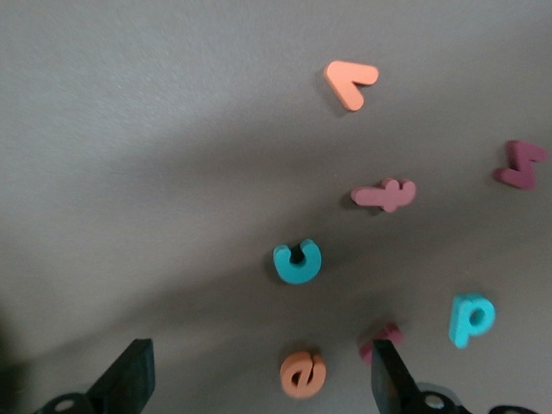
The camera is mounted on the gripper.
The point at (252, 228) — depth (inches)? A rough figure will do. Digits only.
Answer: 8
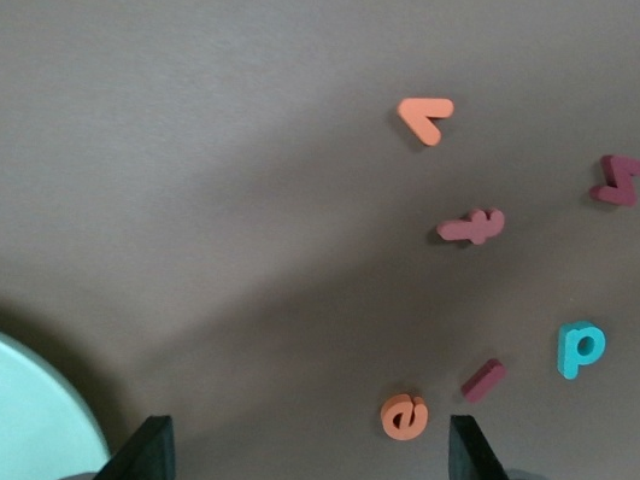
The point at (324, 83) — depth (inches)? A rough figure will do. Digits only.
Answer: 9
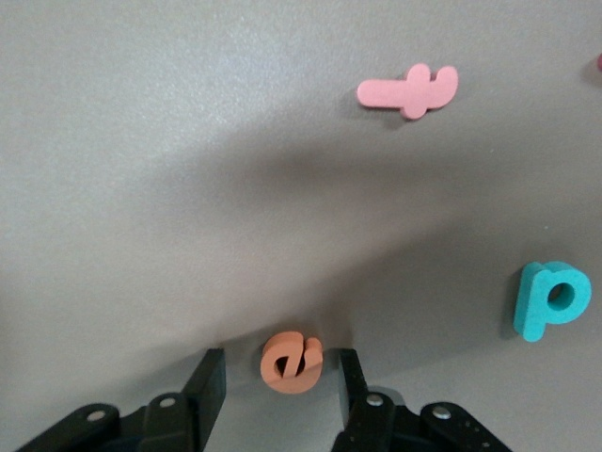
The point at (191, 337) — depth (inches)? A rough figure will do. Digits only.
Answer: 6
